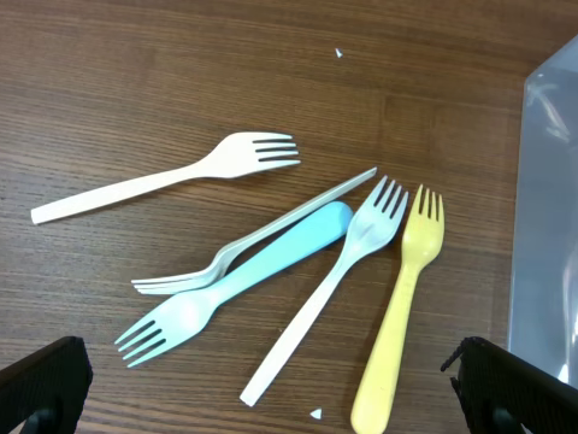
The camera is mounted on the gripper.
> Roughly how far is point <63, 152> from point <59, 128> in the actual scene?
about 1.7 cm
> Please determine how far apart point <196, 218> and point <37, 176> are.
about 10.1 cm
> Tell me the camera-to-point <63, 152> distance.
about 24.1 cm
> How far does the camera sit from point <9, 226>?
about 22.6 cm
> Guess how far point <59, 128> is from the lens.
about 24.4 cm
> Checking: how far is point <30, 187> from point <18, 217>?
about 2.0 cm
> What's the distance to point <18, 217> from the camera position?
about 22.8 cm
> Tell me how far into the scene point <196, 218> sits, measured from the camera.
about 24.2 cm
